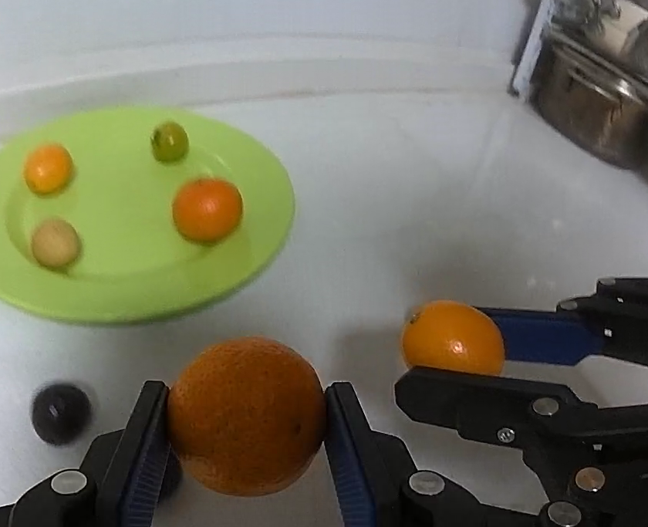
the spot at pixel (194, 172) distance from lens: 32.0 centimeters.
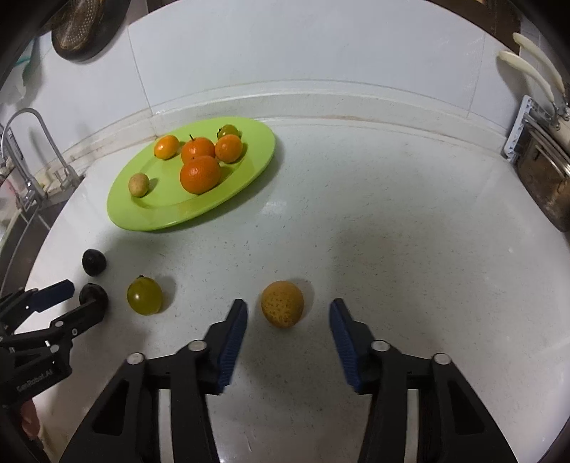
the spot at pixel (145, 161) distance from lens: 24.3 centimeters.
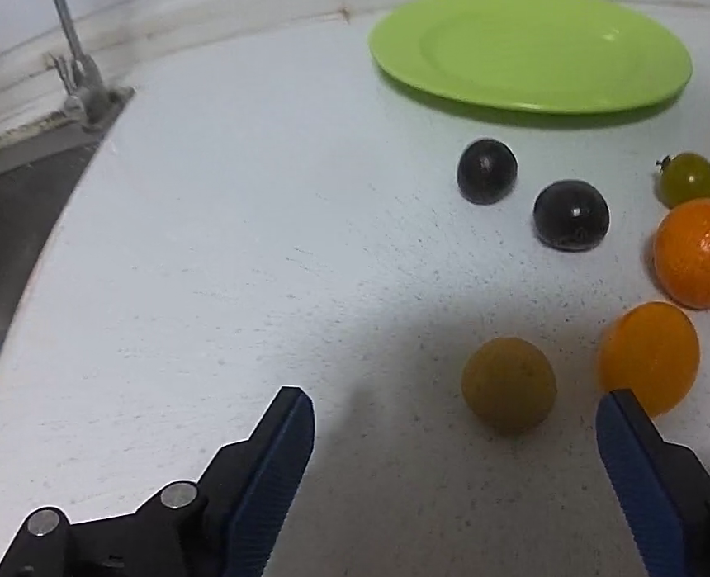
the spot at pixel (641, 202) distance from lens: 20.0 centimeters.
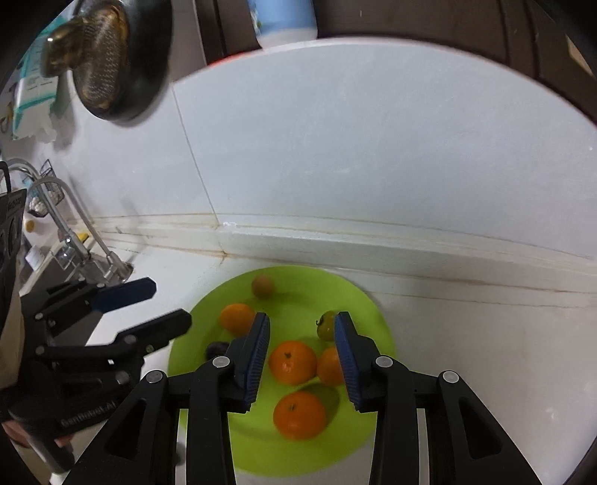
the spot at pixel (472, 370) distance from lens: 15.7 centimeters.
